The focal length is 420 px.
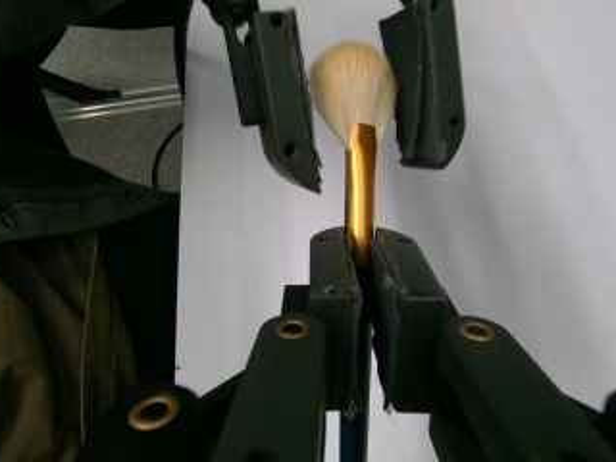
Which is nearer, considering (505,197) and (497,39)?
(505,197)

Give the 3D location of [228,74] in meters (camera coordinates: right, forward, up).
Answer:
(-0.062, 0.328, 0.123)

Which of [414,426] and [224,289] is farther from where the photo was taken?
[224,289]

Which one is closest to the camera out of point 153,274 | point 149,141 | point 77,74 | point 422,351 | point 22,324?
point 422,351

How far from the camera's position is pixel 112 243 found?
1.191 feet

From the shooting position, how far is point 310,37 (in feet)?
1.111

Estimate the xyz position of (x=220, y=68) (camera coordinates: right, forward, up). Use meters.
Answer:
(-0.069, 0.332, 0.129)

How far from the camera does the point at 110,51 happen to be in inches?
51.15

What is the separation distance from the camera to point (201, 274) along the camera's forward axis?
0.820 ft

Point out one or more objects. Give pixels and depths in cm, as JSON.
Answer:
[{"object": "makeup brush", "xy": [359, 183], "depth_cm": 9.0}]

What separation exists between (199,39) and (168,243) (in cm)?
17.6

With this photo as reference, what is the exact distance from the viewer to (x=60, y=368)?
0.986 ft

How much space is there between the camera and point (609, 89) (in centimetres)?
28.6

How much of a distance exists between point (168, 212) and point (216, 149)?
12.4 cm

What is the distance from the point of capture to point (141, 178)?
1.082 m

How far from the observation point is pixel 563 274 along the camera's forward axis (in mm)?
228

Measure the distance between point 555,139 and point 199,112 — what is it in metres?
0.248

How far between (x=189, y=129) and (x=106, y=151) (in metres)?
0.947
